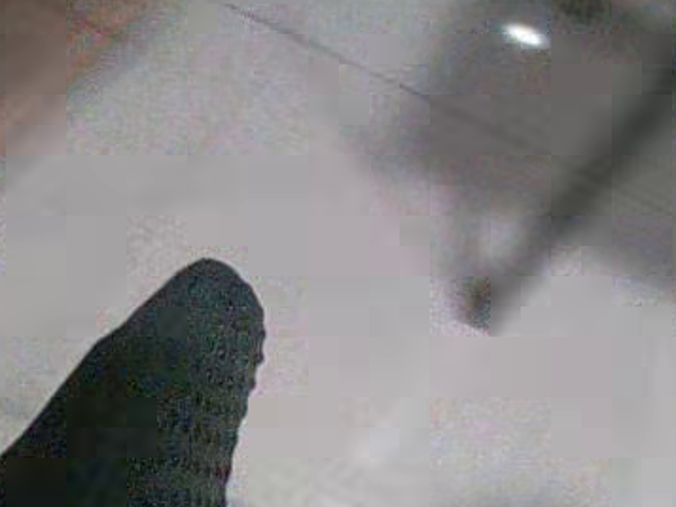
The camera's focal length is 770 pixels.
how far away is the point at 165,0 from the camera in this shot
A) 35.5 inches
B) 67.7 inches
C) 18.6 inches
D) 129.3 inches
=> A
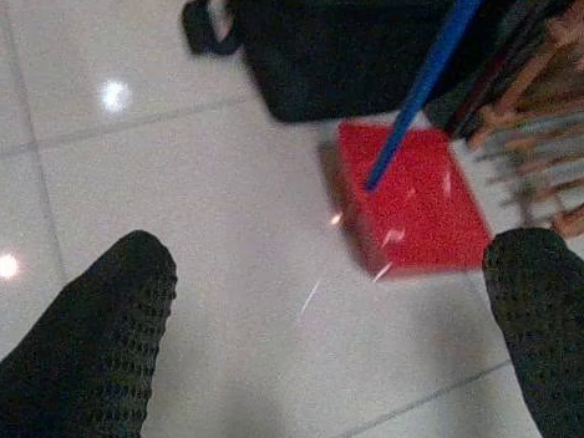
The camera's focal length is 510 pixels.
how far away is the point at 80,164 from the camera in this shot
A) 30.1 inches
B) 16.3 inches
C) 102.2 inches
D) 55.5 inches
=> A
